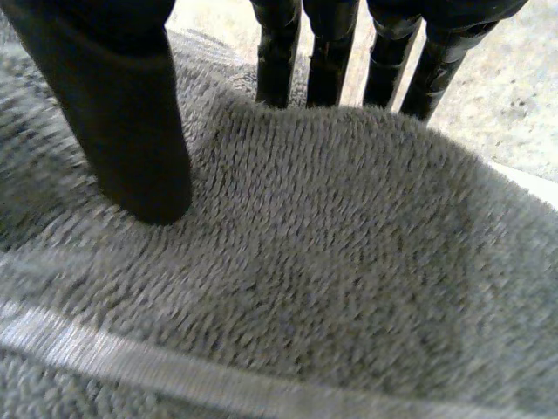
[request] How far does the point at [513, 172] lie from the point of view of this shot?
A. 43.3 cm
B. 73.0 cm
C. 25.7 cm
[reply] A
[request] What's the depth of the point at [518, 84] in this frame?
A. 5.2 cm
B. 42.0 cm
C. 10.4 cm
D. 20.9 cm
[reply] B
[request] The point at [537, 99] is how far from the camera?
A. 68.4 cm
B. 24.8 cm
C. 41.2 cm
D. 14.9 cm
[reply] C
